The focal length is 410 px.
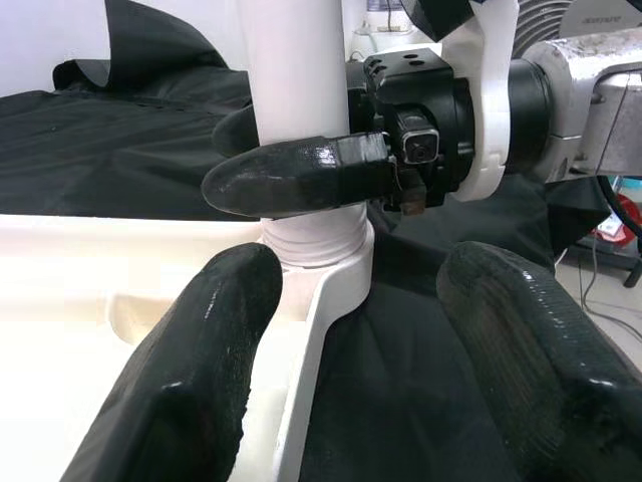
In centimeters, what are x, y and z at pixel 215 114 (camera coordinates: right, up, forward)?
(-10.7, 12.4, 39.1)

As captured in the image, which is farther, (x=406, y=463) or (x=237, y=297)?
(x=406, y=463)

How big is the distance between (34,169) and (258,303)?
1.065 feet

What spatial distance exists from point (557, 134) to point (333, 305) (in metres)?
0.111

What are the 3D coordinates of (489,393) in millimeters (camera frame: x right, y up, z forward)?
(31, -28, 77)

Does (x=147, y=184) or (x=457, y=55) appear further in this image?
(x=147, y=184)

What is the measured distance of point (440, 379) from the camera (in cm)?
15.6

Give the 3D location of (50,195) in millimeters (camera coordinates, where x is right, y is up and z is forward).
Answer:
(-192, 34, 280)

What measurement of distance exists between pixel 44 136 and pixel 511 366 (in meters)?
0.443

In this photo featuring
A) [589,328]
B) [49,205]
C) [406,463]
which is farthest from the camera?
[49,205]

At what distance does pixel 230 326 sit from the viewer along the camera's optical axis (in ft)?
0.224

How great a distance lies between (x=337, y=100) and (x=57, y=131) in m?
0.356

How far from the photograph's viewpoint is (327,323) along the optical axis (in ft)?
0.571

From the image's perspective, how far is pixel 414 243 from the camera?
0.219 m

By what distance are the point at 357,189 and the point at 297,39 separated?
2.10 inches

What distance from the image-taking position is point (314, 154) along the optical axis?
0.135 metres

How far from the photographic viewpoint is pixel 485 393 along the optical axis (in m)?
0.080

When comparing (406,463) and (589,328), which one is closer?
(589,328)

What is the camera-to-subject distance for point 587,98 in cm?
14.6

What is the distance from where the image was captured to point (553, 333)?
2.38 inches

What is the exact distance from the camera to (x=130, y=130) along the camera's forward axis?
0.375m

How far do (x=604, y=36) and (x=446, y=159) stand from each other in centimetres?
7.8

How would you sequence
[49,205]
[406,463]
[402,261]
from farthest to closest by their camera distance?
1. [49,205]
2. [402,261]
3. [406,463]
